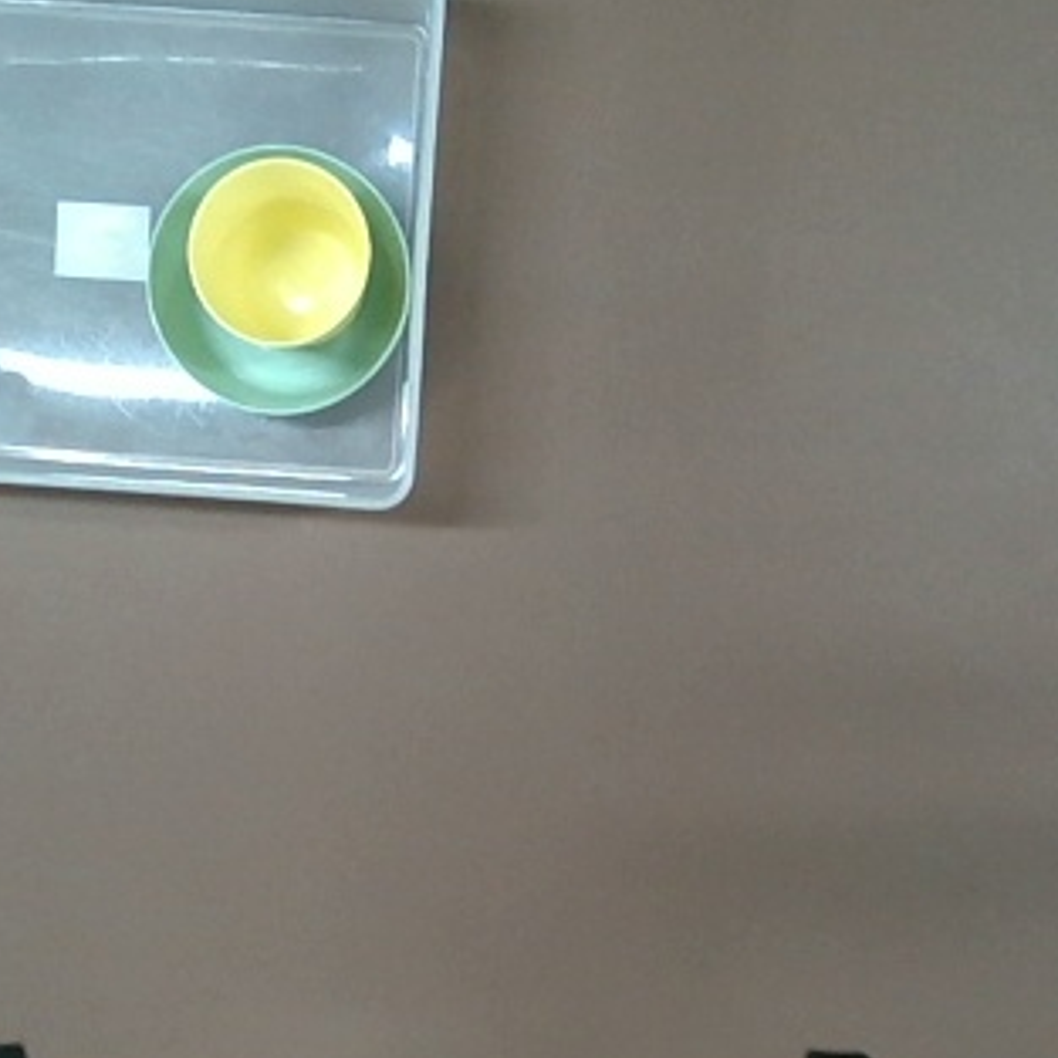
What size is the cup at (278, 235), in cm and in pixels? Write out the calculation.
Real size ≈ 7.8 cm
Edge pixels: (278, 153), (278, 346)
Size in pixels = 346 − 153 = 193 px
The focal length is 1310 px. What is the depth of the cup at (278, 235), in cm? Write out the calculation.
Distance from the camera = focal length × real size ÷ size in pixels = 1310 × 7.8 ÷ 193 = 52.9 cm
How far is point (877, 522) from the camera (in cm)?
63.7
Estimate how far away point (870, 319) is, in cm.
62.9
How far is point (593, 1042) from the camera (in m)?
0.654
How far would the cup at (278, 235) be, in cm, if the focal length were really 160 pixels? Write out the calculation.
Distance from the camera = focal length × real size ÷ size in pixels = 160 × 7.8 ÷ 193 = 6.5 cm
